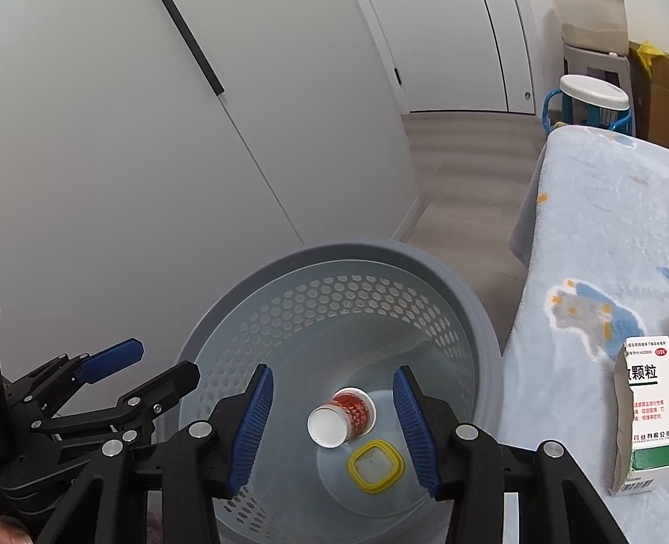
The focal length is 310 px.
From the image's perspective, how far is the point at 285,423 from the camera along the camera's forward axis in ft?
1.17

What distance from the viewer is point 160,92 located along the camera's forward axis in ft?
1.07

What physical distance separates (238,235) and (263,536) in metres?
0.44

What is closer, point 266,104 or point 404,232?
point 266,104

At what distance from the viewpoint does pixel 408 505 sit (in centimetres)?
29.5

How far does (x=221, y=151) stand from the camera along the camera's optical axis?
1.415 feet

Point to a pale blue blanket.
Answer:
(597, 241)

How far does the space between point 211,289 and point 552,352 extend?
0.46 meters

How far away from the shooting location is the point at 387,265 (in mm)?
255

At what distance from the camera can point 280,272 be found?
11.68 inches

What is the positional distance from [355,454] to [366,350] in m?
0.15

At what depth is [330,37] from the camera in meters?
0.54

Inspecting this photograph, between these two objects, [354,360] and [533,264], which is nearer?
[533,264]

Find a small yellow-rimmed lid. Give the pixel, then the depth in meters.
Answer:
(375, 465), 0.345 meters

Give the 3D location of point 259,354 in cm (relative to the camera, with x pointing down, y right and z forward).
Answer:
(9.0, -8.2, 32.3)

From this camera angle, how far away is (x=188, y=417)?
0.23m

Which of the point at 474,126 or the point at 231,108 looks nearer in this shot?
the point at 231,108

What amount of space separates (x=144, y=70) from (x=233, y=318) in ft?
1.21

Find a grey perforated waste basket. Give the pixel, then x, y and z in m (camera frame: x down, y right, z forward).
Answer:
(472,320), at (0.028, 0.083, 0.170)

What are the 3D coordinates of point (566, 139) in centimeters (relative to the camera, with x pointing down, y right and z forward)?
(-18.8, 31.4, 30.0)
